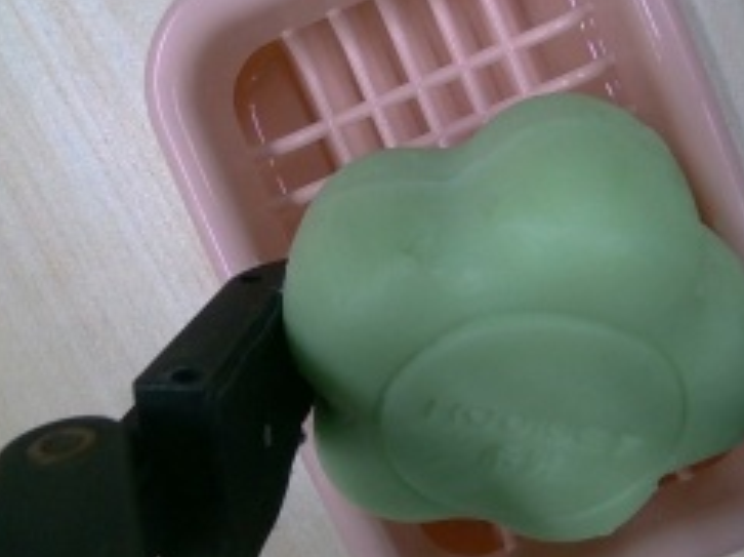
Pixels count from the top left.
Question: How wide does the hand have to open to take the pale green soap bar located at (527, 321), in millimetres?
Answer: 53 mm

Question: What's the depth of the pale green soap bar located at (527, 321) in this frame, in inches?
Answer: 2.7 in

